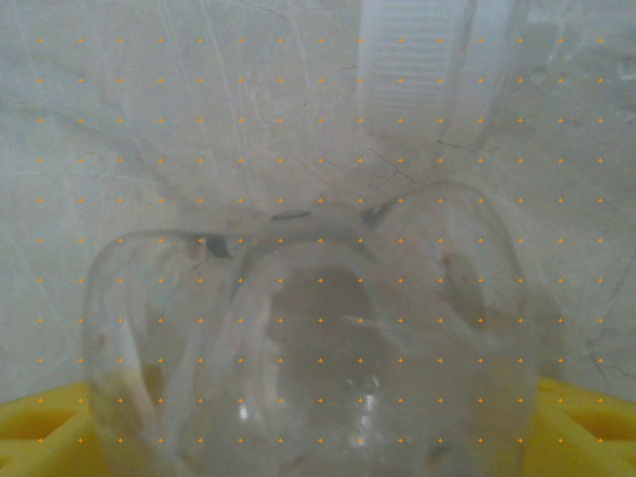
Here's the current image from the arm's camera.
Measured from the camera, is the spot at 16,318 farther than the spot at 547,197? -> Yes
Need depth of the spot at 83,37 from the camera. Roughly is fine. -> 11 centimetres
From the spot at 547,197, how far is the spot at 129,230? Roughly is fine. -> 11 centimetres
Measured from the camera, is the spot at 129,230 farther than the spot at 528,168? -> Yes
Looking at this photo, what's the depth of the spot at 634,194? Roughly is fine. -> 8 centimetres
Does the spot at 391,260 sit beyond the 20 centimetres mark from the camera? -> No
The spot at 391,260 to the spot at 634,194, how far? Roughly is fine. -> 5 centimetres
